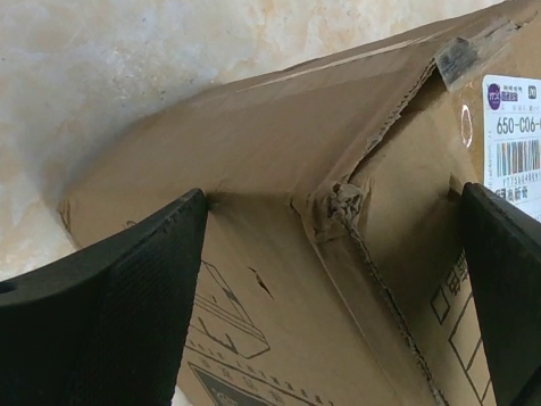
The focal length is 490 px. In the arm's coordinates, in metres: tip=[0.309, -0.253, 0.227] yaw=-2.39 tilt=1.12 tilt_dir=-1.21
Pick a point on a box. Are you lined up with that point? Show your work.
Box: pixel (347, 134)
Spot straight below the gripper: (335, 196)
Offset right in the picture ≈ -0.011 m (measured parallel to the ground, though from here the point appears right of the landing spot)
Offset up in the picture ≈ 0.016 m
Picture right, in the arm's axes = (cos(yaw), sin(yaw)) = (cos(-2.39), sin(-2.39)) = (-0.731, -0.683)
Picture up, in the arm's axes = (-sin(yaw), cos(yaw)) = (0.683, -0.731)
Move = offset right · picture right + offset up · picture up = -0.011 · (-0.731, -0.683) + 0.016 · (0.683, -0.731) = (0.019, -0.004) m
Target = tip + move = (0.309, -0.253) + (0.019, -0.004) = (0.328, -0.257) m
Length of the move = √(0.019² + (-0.004)²) = 0.019 m
Lined up (within 0.02 m)? 0.019 < 0.02, so yes
